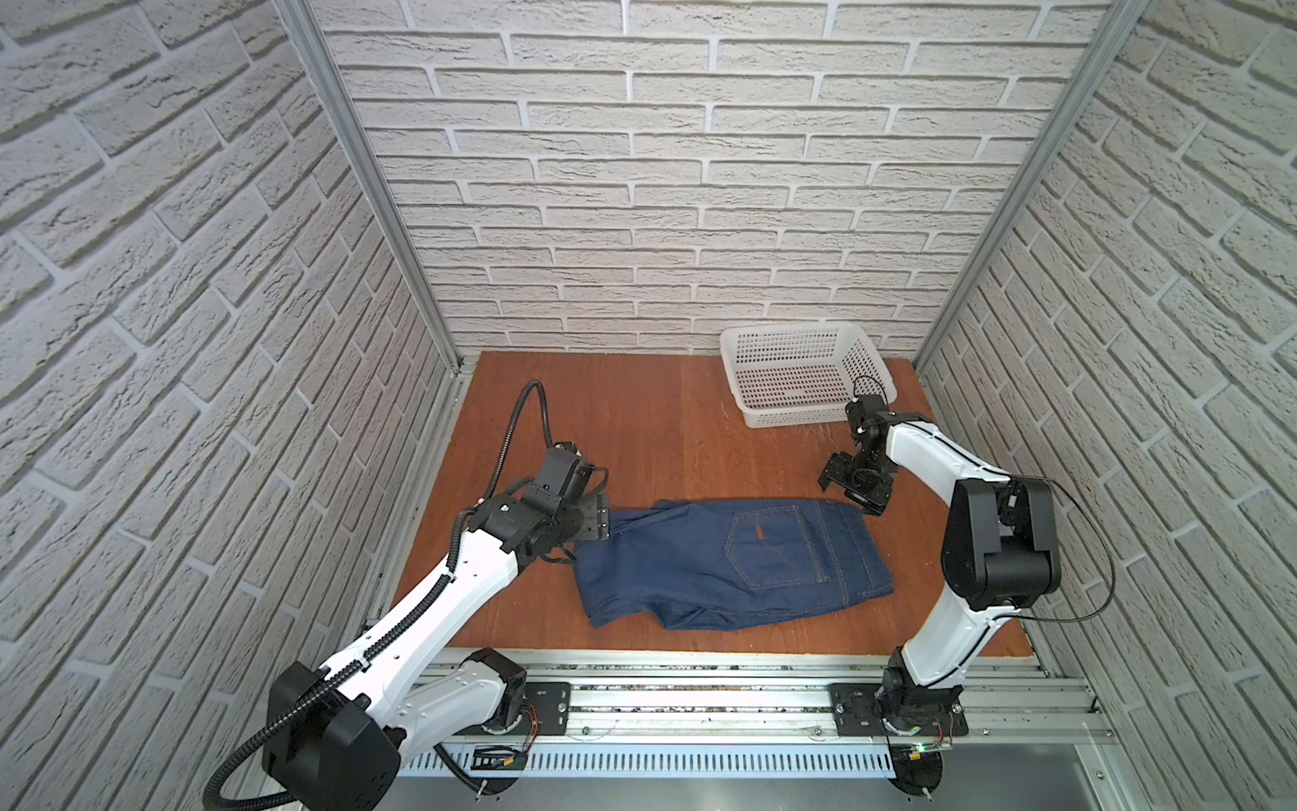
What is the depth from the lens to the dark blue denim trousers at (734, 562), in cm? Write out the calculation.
Actual span: about 21.5 cm
Opposite edges: (733, 500), (736, 625)
Span in the image = sqrt((736 - 733)^2 + (625 - 500)^2) = 125 px
Focal length: about 490 px
Depth = focal length * actual span / span in the image = 490 * 21.5 / 125 = 84.3 cm
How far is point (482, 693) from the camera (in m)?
0.608
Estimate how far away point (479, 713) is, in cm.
61.3
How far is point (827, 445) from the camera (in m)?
1.098
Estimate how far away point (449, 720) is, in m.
0.553
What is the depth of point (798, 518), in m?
0.928
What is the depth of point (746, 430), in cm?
110.1
